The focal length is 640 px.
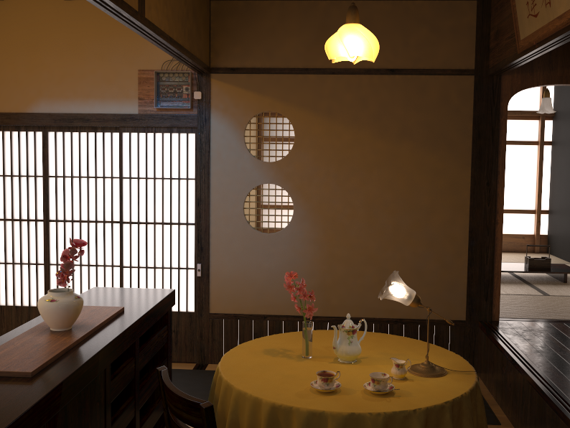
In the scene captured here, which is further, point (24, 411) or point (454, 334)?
point (454, 334)

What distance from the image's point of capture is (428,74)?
5109mm

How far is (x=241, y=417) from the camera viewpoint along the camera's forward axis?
9.53ft

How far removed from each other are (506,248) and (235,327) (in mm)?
5420

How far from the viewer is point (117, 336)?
2755 millimetres

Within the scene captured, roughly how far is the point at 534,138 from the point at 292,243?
9.72 m

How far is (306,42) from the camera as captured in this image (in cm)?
516

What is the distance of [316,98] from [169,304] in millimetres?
2333

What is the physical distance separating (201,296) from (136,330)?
238cm

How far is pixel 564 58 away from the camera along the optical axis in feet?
16.5

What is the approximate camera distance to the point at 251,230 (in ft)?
17.5

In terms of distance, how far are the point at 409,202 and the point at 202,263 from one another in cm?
179

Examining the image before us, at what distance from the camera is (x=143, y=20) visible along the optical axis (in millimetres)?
3380

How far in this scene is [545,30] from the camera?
367 cm

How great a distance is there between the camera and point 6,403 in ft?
6.52

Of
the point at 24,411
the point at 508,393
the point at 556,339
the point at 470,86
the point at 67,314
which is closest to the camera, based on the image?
the point at 24,411

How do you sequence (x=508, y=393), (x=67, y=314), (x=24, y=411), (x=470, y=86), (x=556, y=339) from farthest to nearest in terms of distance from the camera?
(x=470, y=86)
(x=556, y=339)
(x=508, y=393)
(x=67, y=314)
(x=24, y=411)

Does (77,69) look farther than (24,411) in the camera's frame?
Yes

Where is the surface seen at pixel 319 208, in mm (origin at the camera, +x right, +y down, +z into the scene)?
(289, -45, 5269)

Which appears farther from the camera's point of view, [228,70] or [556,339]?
[228,70]

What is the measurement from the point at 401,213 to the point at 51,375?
3511 mm

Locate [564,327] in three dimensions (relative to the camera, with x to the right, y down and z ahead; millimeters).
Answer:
(2241, 906, 5079)

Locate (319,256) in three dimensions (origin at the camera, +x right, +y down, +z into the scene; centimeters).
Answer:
(28, 36, 530)
